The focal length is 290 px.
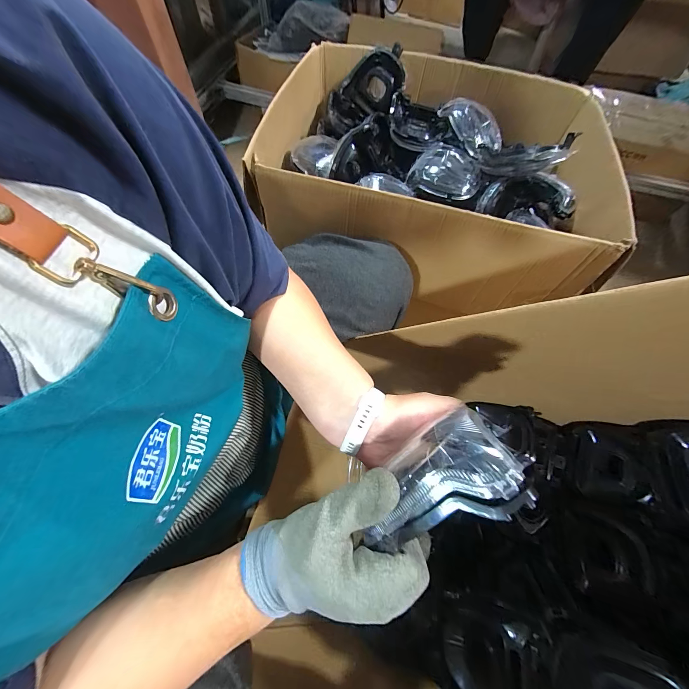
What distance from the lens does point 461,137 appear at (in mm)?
585

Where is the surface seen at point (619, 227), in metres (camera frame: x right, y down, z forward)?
(0.525, -0.223, 0.557)

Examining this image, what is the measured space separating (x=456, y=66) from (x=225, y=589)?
0.957 meters

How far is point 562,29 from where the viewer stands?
1.234 m

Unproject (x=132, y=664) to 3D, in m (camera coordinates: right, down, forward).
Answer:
(-0.149, 0.225, 0.205)

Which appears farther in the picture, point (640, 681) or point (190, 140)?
point (640, 681)

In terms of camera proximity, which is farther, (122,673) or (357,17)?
(357,17)

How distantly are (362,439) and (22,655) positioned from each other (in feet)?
0.820

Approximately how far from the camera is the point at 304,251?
48.6 centimetres

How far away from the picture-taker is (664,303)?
0.227 meters

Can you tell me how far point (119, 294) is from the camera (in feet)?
0.560

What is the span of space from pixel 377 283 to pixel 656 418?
1.442 ft

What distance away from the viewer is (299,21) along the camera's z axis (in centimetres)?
104.7

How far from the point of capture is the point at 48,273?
0.141 metres

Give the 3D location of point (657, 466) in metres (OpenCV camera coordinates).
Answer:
(0.436, 0.169, 0.406)

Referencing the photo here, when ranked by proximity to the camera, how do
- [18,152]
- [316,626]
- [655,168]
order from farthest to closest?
1. [655,168]
2. [316,626]
3. [18,152]

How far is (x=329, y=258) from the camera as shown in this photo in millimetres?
465

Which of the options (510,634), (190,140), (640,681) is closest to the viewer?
(190,140)

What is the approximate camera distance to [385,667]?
0.413m

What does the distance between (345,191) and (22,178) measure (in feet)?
1.353

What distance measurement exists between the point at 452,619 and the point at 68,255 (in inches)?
22.61

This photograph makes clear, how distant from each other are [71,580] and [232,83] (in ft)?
5.038

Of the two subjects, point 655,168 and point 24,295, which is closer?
point 24,295
